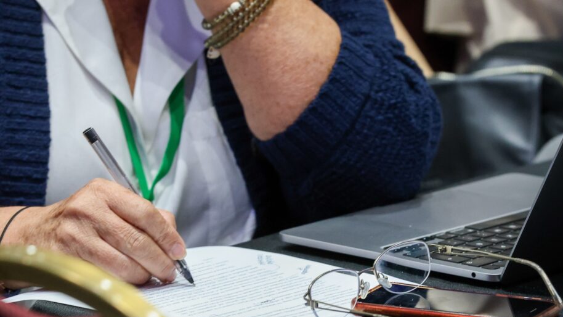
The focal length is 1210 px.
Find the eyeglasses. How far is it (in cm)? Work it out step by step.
Pixel: (390, 271)
Opposite edges: (305, 295), (535, 263)
Size in the image = √((535 - 305)² + (295 - 263)²) = 232 px
Real size ≈ 16.9 cm
Distance from the camera = focal length × real size / size in the image = 1210 × 16.9 / 232 = 88.1 cm
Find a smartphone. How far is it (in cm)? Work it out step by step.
Pixel: (461, 308)
Opposite edges: (357, 300), (555, 316)
Size in the image = √((555 - 357)² + (316 - 300)²) = 199 px
Real size ≈ 13.2 cm
Distance from the camera = focal length × real size / size in the image = 1210 × 13.2 / 199 = 80.3 cm
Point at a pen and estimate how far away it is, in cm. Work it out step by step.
Pixel: (124, 182)
Opposite edges: (87, 128), (194, 284)
Size in the image = √((194 - 87)² + (284 - 128)²) = 189 px
Real size ≈ 14.6 cm
Distance from the camera = focal length × real size / size in the image = 1210 × 14.6 / 189 = 93.5 cm
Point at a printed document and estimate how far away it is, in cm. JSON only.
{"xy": [231, 294], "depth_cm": 86.1}
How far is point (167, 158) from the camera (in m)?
1.131
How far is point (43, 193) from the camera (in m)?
1.067
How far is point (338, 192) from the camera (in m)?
1.127
